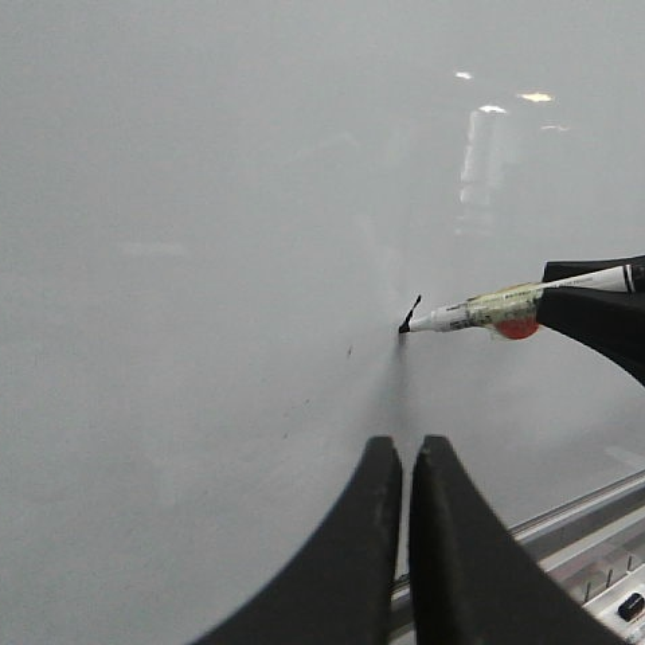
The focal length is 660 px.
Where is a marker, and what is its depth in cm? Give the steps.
Pixel: (497, 309)
Edge pixels: (516, 285), (529, 333)
Size in pixels = sqrt((529 - 516)^2 + (333 - 285)^2) = 50 px
Physical size: about 2.9 cm
Distance = focal length * physical size / size in pixels = 660 * 2.9 / 50 = 38.3 cm
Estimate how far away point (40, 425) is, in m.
0.257
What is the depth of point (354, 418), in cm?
37.2
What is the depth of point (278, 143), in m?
0.303
